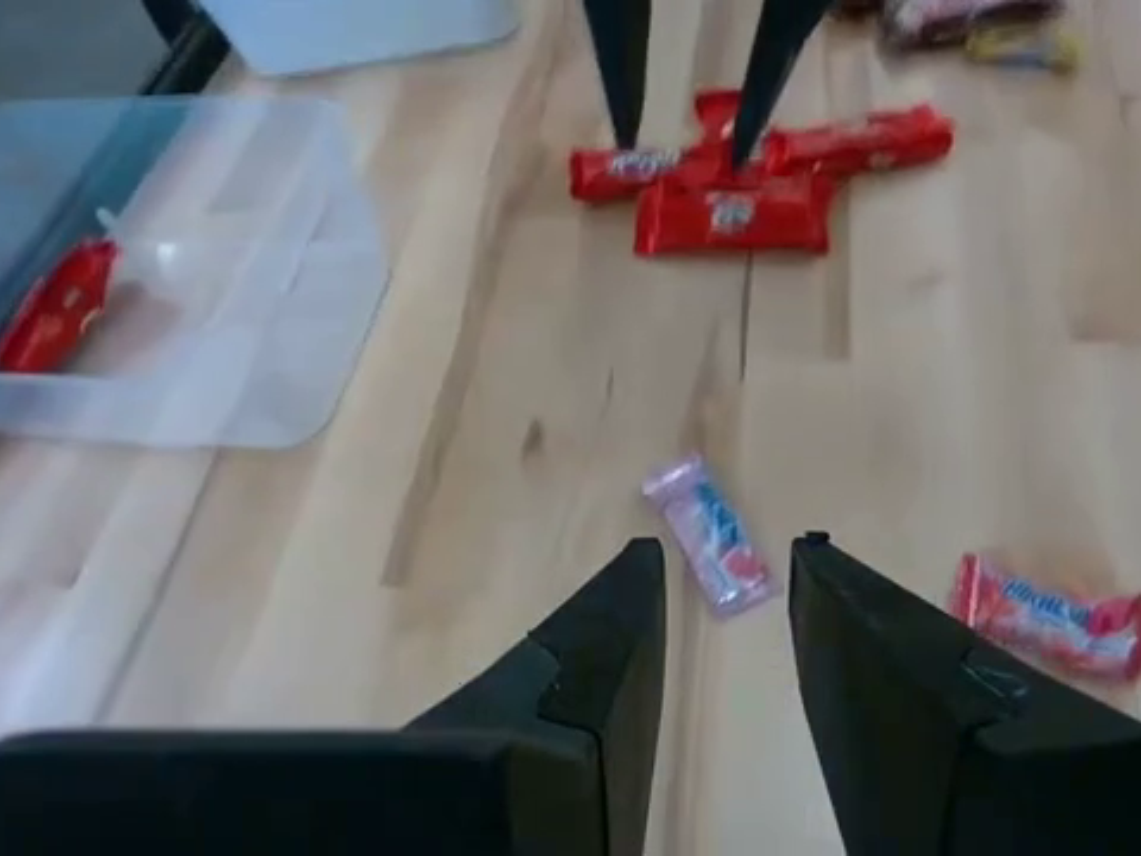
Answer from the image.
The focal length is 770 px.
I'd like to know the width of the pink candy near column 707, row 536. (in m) 0.024 m
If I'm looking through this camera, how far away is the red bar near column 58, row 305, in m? 0.365 m
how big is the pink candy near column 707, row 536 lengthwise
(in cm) 6.0 cm
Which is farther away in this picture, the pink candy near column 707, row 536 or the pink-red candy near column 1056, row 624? the pink candy
